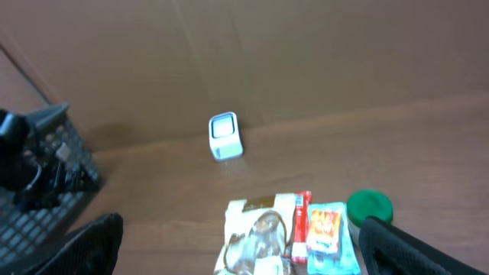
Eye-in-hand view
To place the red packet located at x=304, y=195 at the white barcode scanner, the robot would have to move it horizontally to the left in the image.
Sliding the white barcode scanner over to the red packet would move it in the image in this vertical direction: down.
